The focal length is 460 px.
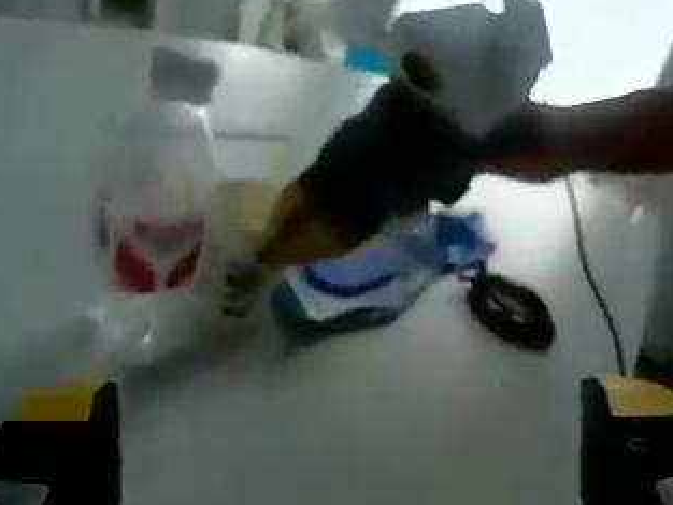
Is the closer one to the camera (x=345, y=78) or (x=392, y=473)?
(x=392, y=473)

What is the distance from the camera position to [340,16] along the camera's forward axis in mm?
3031

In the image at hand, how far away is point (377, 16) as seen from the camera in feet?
9.368

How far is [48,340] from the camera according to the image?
9.03 inches

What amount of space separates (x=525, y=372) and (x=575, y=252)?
45.2cm

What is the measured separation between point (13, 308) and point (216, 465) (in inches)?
6.14

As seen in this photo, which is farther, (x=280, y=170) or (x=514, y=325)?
(x=280, y=170)

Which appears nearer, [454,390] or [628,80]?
[454,390]

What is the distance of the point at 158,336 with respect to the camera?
27.4 centimetres

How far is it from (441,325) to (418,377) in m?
0.083

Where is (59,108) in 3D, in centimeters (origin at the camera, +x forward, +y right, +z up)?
(46.1, -34.0, 16.5)

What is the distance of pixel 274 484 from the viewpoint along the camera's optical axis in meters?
0.222

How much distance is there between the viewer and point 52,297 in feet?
0.839

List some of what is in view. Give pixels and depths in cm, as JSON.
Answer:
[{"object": "paper cup", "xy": [235, 261], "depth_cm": 25.9}]

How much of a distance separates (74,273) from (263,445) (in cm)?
17.3

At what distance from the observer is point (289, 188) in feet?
0.884

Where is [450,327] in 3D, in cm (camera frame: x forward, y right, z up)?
(40.9, 10.4, -7.1)

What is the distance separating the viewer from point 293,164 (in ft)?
1.928
